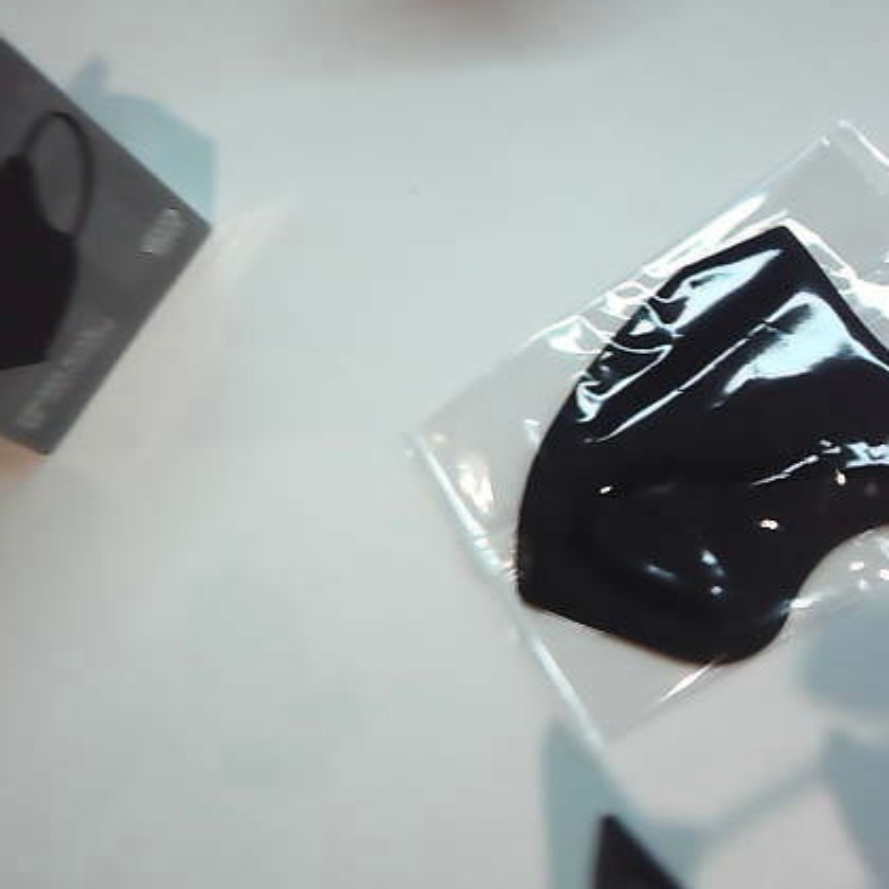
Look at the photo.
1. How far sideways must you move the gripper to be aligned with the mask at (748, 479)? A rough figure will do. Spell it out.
right twelve centimetres
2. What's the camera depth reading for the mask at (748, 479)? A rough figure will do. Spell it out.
twenty-seven centimetres
